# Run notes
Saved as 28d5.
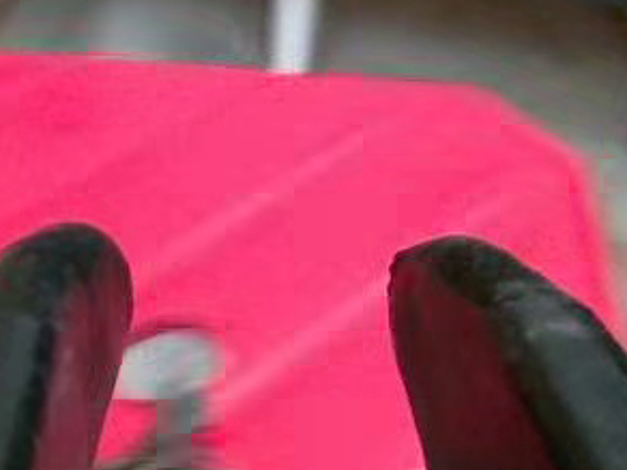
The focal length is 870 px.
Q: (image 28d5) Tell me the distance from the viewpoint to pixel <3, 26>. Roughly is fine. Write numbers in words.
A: ninety-one centimetres
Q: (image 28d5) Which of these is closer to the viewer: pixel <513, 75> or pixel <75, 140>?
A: pixel <75, 140>
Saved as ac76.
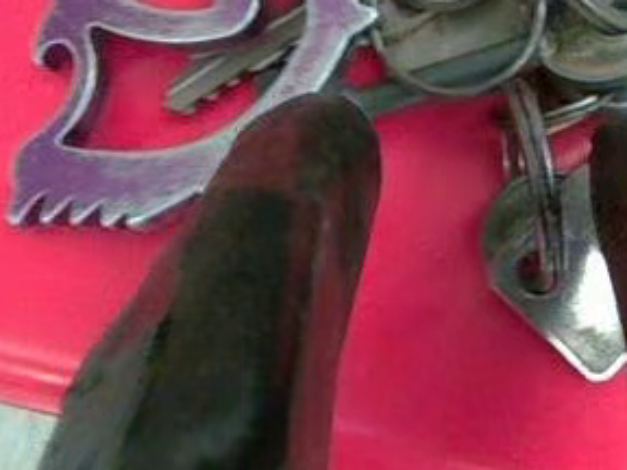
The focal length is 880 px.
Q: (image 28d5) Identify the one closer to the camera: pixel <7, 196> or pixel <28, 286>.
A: pixel <28, 286>
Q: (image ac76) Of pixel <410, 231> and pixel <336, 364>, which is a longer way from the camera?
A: pixel <410, 231>
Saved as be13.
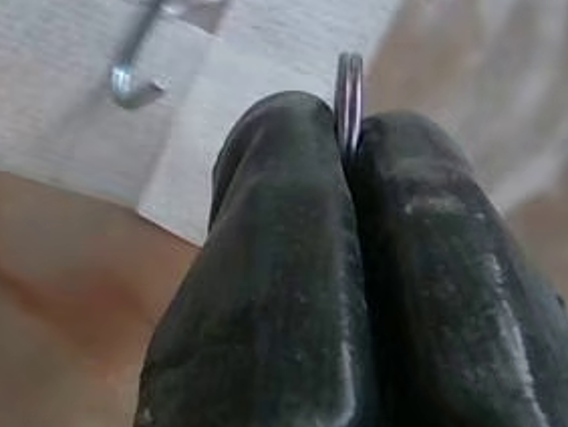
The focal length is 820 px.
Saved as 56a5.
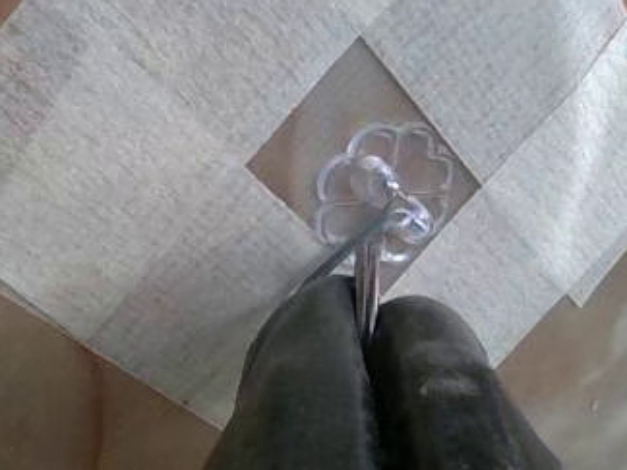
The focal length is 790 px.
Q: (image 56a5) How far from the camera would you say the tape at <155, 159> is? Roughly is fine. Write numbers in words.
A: ten centimetres
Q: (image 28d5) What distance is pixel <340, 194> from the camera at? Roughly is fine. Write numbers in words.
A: twenty-six centimetres
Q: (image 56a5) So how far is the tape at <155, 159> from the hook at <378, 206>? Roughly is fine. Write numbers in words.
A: three centimetres
